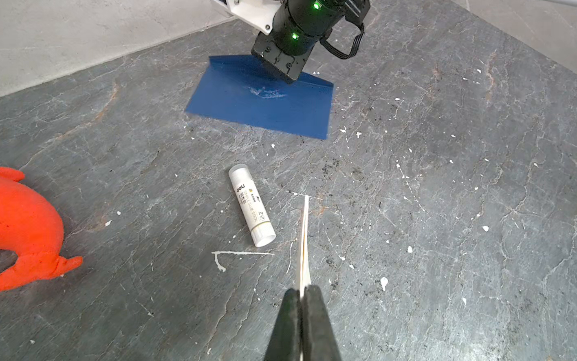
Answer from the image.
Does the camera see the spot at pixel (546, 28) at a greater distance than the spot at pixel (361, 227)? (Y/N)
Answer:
Y
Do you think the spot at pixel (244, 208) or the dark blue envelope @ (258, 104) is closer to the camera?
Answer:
Depth-wise, of the spot at pixel (244, 208) and the dark blue envelope @ (258, 104), the nearer is the spot at pixel (244, 208).
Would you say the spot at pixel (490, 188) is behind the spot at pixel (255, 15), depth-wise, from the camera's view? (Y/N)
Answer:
Y
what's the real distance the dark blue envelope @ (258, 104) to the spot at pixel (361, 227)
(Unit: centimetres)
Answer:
Between the dark blue envelope @ (258, 104) and the spot at pixel (361, 227), the distance is 23.4 cm.
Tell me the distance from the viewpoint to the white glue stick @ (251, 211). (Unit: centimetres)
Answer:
The white glue stick @ (251, 211) appears at a camera distance of 32.2 cm.
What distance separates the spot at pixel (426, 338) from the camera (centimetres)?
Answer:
From the lens, the spot at pixel (426, 338) is about 29.2 cm away.
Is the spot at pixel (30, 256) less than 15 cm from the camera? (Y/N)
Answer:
N
